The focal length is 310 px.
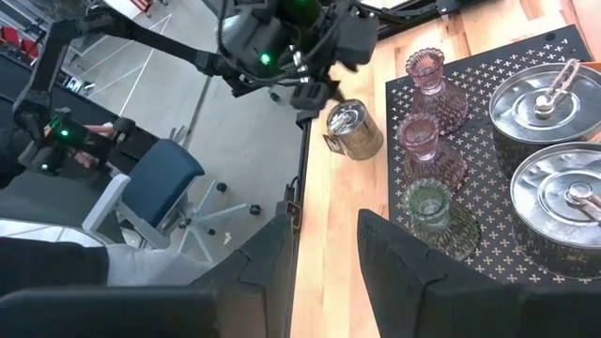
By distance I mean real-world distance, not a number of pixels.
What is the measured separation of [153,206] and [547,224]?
57.26 inches

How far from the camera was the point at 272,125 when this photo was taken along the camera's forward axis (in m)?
2.132

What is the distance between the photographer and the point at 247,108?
95.40 inches

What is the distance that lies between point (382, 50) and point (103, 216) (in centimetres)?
116.9

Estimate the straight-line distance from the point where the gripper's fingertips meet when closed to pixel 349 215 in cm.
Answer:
44.2

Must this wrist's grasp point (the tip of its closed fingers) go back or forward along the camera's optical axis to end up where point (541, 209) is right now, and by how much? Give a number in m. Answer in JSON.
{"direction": "forward", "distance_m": 0.100}

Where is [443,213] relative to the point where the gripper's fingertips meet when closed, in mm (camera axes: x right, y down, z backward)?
(112, 17, -143)

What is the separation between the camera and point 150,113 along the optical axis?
11.236 ft

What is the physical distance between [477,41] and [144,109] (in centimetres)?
373.4

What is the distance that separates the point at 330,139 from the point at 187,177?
997 millimetres

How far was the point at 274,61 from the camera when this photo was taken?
36.3 centimetres

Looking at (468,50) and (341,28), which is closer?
(341,28)

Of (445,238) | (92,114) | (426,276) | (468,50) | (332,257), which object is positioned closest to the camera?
(426,276)

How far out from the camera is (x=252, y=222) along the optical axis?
5.892 feet

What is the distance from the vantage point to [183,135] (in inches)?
108.39

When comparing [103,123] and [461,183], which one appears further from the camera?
[103,123]

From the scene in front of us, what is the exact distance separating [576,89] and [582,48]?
146 mm

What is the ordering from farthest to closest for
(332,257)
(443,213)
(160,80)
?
(160,80) → (332,257) → (443,213)

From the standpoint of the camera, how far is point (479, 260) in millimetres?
287

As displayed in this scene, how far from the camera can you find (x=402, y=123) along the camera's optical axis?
0.998ft

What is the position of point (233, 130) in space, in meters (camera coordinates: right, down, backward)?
(-0.500, -0.314, -2.374)

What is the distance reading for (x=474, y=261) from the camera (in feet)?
0.948

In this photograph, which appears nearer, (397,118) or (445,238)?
(445,238)

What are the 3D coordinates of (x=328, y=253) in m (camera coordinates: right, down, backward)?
(0.054, 0.144, -0.527)

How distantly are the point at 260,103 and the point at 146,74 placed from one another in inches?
104.04

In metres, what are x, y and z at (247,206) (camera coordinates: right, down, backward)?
(-0.296, 0.207, -1.808)

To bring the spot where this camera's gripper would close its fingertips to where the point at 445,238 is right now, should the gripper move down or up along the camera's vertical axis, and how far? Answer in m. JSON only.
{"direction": "down", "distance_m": 0.046}
